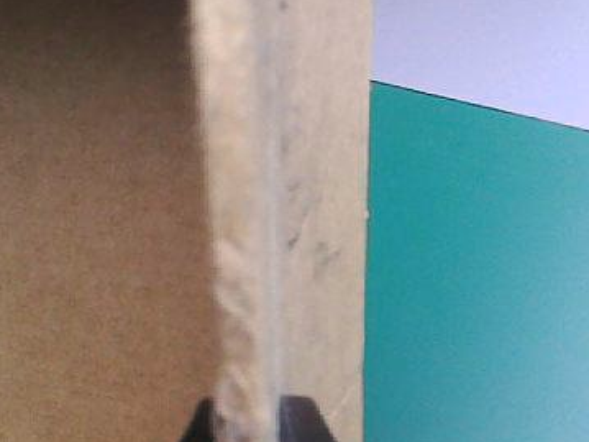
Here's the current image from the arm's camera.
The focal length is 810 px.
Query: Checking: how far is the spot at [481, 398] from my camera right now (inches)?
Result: around 20 in
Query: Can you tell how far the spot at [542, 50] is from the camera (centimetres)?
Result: around 191 cm
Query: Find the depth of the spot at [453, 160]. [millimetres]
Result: around 629 mm
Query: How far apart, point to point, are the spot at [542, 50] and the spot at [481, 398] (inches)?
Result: around 61 in
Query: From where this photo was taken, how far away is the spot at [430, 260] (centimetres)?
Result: around 58 cm
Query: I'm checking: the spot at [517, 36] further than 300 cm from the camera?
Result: no
